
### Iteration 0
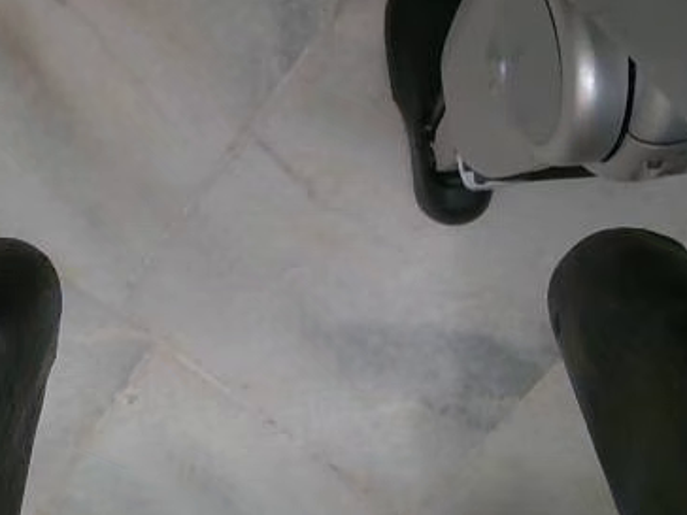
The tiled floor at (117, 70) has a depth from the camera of 0.57 m.
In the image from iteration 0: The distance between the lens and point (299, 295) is 0.62 m.
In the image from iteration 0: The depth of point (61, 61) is 0.57 m.

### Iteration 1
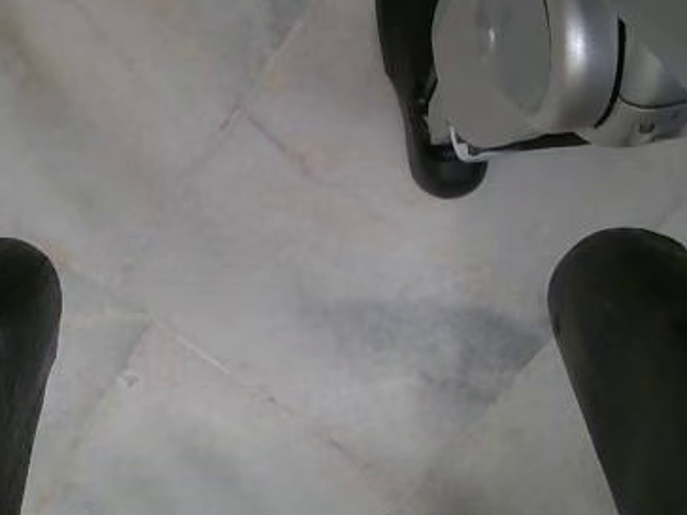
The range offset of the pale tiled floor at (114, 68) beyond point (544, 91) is 0.33 m.
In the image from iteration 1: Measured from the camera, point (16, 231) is 0.61 m away.
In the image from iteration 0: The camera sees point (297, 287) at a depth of 0.62 m.
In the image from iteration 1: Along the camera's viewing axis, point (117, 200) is 0.60 m out.
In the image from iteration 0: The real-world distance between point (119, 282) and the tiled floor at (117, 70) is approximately 0.17 m.
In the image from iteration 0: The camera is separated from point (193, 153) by 0.59 m.
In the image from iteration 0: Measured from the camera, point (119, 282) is 0.62 m away.
